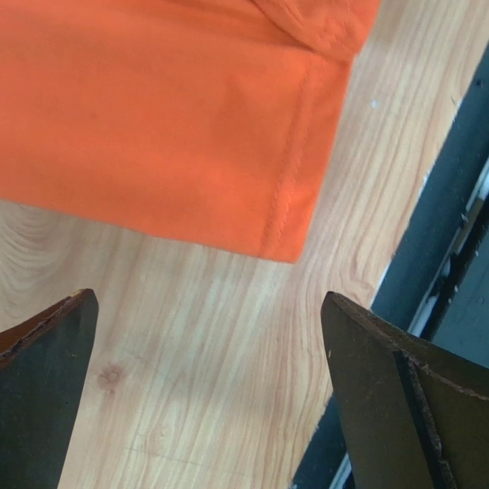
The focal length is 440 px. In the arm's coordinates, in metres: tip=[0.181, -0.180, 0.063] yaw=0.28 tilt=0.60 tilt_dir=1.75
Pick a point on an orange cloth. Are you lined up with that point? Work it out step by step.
Orange cloth: at (134, 114)
Spot straight below the gripper: (201, 255)
Offset right in the image: about -0.029 m
Offset up in the image: about 0.063 m
Image right, in the arm's axes = (cos(yaw), sin(yaw)) = (cos(0.28), sin(0.28)) = (0.961, 0.276)
Image up, in the arm's axes = (-sin(yaw), cos(yaw)) = (-0.276, 0.961)
Move = offset right * image right + offset up * image up = -0.029 * (0.961, 0.276) + 0.063 * (-0.276, 0.961) = (-0.045, 0.053) m
Goal = tip + move = (0.181, -0.180) + (-0.045, 0.053) = (0.136, -0.127) m
Length of the move = sqrt((-0.045)^2 + 0.053^2) = 0.070 m
Lined up (within 0.02 m)? 0.070 >= 0.02, so no
